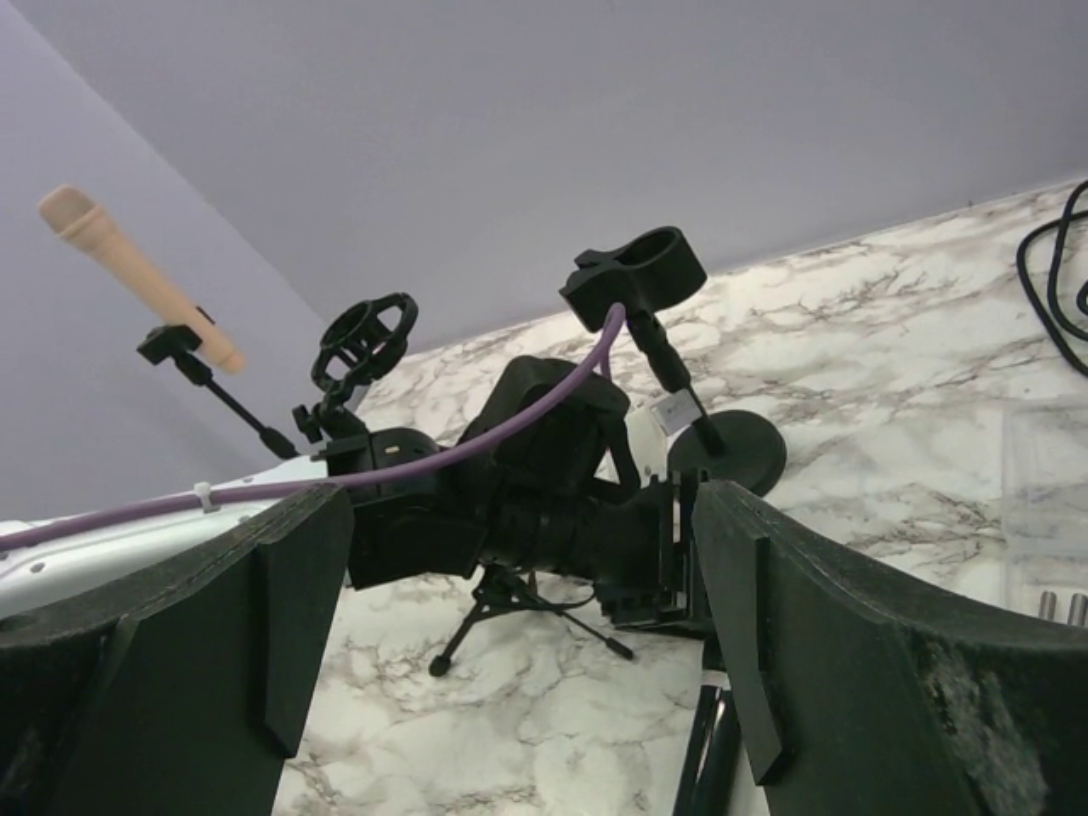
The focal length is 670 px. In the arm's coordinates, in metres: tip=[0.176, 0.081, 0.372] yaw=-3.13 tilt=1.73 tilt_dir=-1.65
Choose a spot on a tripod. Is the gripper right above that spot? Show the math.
Tripod: at (504, 594)
Going straight down, the gripper lands: below the image
Gap right in the image ≈ -0.207 m
Gap up in the image ≈ 0.234 m
Image right, in the arm's axes = (cos(yaw), sin(yaw)) = (cos(-3.13), sin(-3.13)) = (-1.000, -0.012)
Image up, in the arm's axes = (-sin(yaw), cos(yaw)) = (0.012, -1.000)
Move = gap right * image right + gap up * image up = -0.207 * (-1.000, -0.012) + 0.234 * (0.012, -1.000) = (0.210, -0.232) m
New position = tip + move = (0.176, 0.081) + (0.210, -0.232) = (0.386, -0.151) m
Distance to move = sqrt(0.210^2 + (-0.232)^2) = 0.313 m
Lined up (within 0.02 m)? 0.313 >= 0.02, so no
